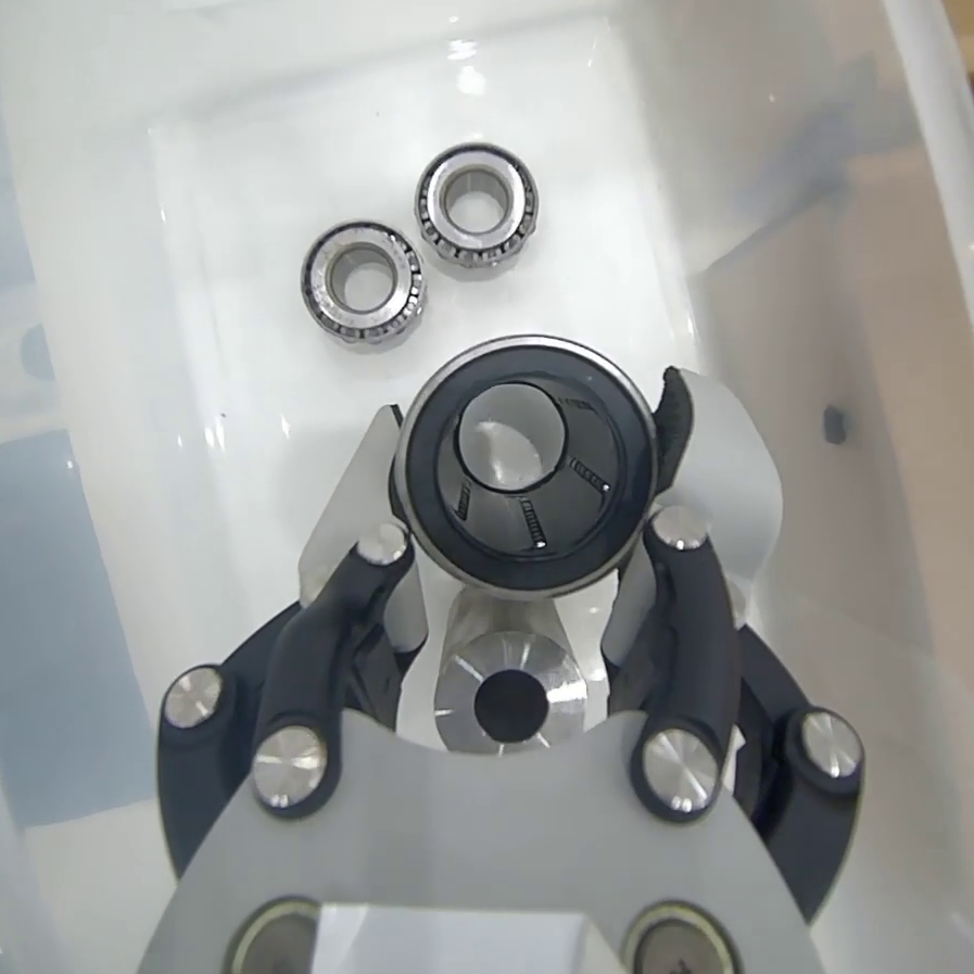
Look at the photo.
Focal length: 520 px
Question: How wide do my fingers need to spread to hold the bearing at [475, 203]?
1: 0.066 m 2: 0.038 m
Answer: 2: 0.038 m

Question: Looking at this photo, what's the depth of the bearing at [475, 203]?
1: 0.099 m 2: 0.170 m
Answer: 2: 0.170 m

